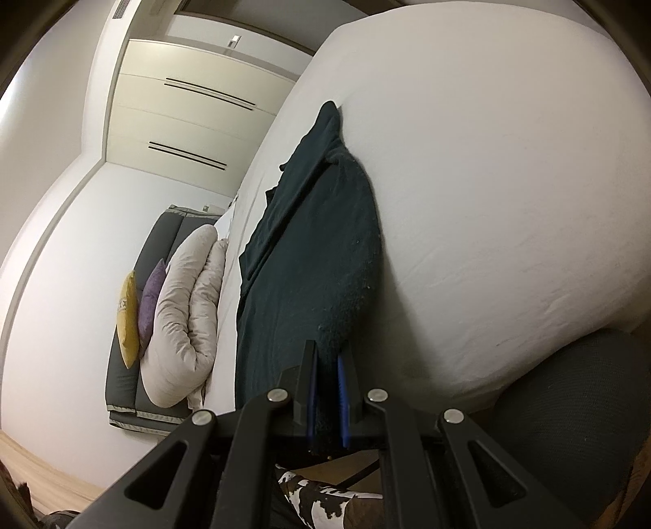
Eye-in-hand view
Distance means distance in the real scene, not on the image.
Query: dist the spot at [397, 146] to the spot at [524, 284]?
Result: 0.175m
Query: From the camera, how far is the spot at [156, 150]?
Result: 2.164m
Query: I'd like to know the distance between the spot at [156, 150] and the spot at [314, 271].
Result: 3.182m
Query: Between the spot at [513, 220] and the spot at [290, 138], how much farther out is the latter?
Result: 0.586m
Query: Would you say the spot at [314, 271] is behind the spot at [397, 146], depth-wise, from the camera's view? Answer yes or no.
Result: Yes
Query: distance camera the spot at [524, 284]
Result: 0.096m
